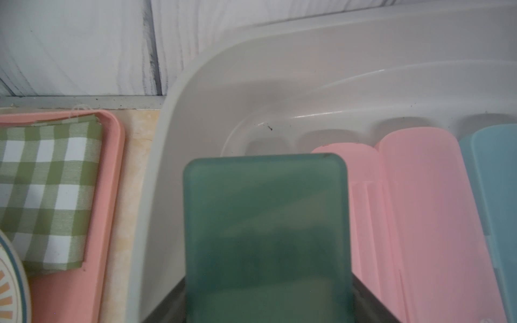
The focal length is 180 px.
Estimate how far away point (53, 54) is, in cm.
18.2
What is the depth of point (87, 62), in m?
0.190
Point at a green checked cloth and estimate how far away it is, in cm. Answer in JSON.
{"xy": [49, 153], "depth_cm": 20.6}
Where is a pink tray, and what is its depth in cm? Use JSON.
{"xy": [65, 293], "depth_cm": 19.0}
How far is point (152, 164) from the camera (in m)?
0.117
